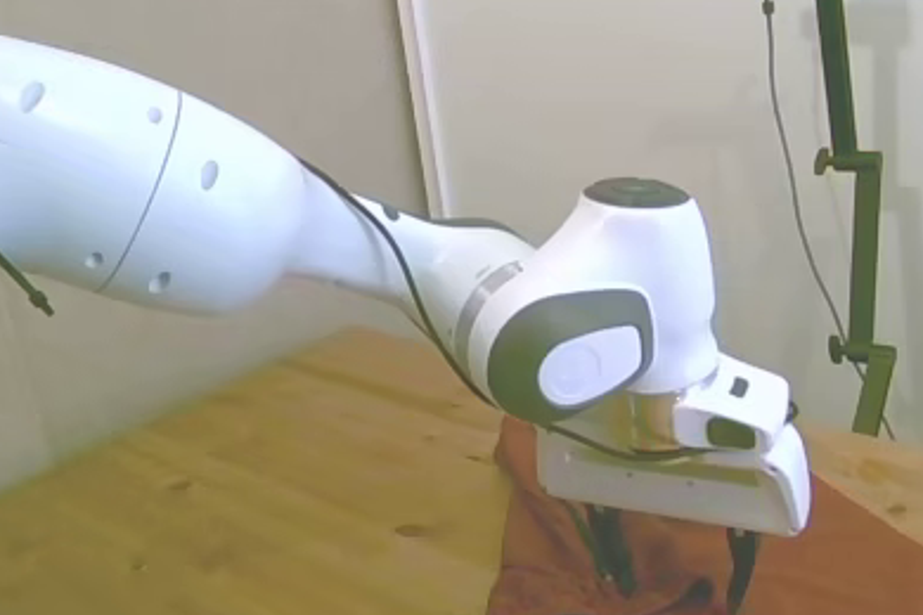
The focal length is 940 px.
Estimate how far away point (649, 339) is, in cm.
57.4
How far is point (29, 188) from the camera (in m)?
0.408
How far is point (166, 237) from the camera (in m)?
0.431
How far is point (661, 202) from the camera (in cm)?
57.5
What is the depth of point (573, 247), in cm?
57.4
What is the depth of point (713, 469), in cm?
64.8
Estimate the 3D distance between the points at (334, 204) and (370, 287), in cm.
7.0
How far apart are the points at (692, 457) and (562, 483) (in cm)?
11.1
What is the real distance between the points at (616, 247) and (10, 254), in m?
0.327
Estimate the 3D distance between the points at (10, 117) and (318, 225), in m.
0.204
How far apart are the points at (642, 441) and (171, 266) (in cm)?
33.8
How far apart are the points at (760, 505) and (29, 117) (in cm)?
50.6
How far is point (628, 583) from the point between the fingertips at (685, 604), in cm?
4.6
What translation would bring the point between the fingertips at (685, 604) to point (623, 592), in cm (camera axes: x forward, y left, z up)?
0.8, 4.6, 0.6
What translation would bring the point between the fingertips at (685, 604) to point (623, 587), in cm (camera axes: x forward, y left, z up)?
0.6, 4.7, 1.0
